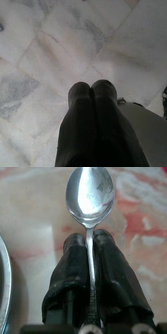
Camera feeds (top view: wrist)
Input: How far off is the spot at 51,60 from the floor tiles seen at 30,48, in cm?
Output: Around 11.0cm, point to point.
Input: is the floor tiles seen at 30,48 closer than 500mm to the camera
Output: no
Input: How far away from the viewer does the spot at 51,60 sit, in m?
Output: Depth: 0.634m.
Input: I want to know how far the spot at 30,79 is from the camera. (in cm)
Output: Roughly 63.6cm from the viewpoint.
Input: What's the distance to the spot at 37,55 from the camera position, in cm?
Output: 63.6cm.
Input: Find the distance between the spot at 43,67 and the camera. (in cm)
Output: Around 63.2cm.
